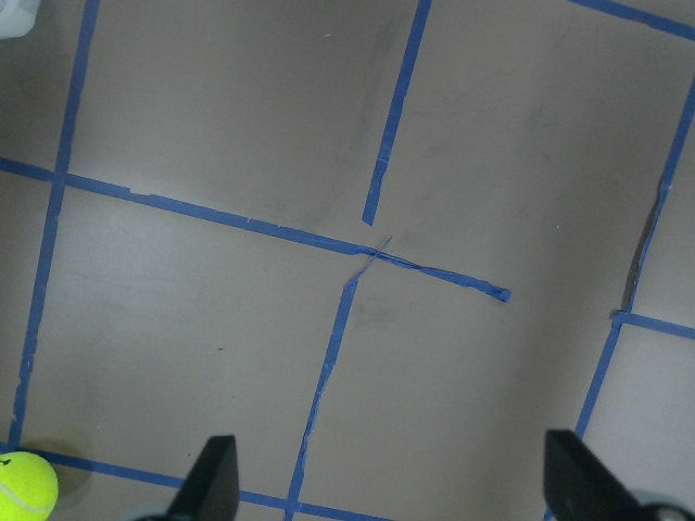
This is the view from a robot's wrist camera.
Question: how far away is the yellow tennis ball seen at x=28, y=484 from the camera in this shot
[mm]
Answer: 391

